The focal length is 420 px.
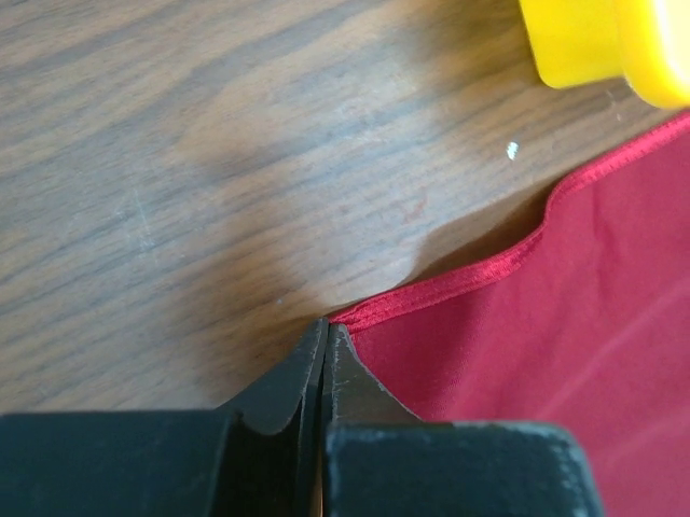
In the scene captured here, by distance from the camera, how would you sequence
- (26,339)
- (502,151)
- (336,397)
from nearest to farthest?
(336,397)
(26,339)
(502,151)

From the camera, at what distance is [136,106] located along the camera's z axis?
0.127m

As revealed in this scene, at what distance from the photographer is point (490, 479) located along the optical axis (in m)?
0.031

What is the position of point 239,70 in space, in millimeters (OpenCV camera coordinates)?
(-35, -61, 132)

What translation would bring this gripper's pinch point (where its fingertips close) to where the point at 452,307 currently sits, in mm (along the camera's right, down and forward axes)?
(47, -7, 14)

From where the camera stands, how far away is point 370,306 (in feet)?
0.508

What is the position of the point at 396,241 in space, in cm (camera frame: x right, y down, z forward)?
(1.6, -0.7, 15.5)

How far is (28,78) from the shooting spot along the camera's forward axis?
0.120m

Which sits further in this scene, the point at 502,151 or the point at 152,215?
the point at 502,151

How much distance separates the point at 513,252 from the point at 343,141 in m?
0.078

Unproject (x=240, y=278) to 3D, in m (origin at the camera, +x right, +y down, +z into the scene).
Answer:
(-0.038, 0.006, 0.144)

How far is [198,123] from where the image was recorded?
132 millimetres

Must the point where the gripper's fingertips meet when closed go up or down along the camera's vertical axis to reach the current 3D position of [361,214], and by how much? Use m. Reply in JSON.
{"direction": "up", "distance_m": 0.041}

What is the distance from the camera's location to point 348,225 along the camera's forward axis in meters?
0.150

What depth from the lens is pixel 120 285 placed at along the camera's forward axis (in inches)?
5.33

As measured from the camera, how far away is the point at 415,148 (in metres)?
0.150

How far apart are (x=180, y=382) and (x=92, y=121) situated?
0.089 m

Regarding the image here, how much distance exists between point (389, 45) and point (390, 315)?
0.310 feet

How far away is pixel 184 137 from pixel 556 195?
0.458 ft

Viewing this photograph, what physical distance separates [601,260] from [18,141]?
0.215 meters

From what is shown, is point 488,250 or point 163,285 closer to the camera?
point 163,285

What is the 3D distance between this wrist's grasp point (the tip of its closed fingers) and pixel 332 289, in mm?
15

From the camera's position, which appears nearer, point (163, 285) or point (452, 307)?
point (163, 285)

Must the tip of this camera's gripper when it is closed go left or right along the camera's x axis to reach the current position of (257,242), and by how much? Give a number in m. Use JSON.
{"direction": "left", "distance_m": 0.024}

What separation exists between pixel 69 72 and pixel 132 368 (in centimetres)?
9.4

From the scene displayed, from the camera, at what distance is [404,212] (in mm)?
154

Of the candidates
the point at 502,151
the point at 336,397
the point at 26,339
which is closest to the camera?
the point at 336,397
